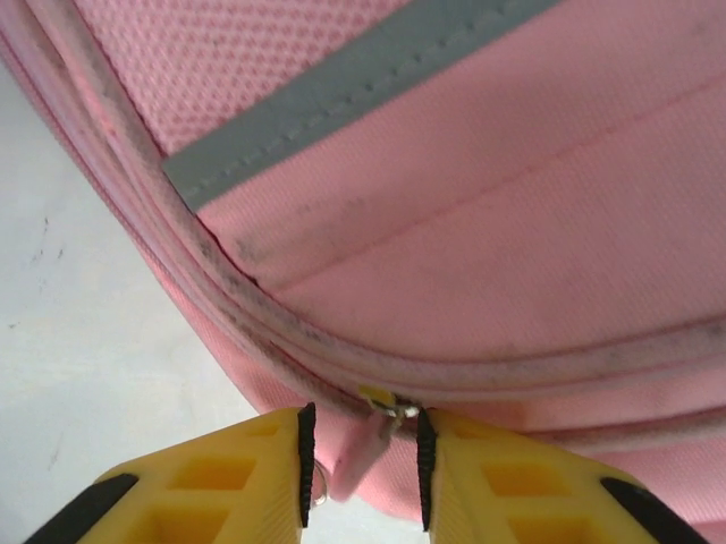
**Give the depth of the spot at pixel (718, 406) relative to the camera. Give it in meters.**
Approximately 0.080 meters.

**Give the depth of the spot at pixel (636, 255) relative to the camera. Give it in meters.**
Approximately 0.068 meters.

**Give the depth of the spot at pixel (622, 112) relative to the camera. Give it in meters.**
Approximately 0.060 meters.

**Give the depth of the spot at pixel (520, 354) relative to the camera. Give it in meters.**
Approximately 0.077 meters.

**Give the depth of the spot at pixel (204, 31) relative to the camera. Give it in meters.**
Approximately 0.066 meters.

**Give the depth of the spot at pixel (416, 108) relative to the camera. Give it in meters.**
Approximately 0.064 meters.

